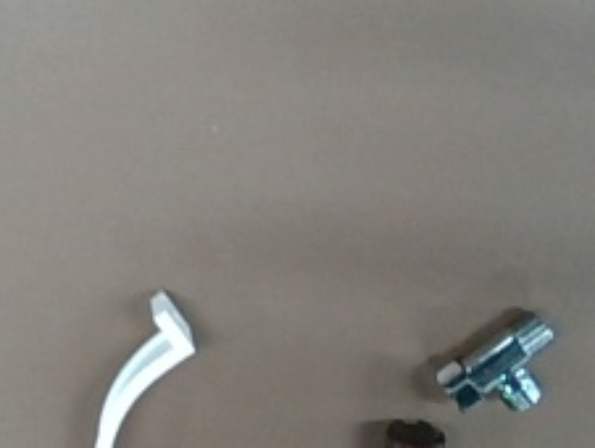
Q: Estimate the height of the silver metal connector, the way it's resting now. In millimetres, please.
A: 18 mm.
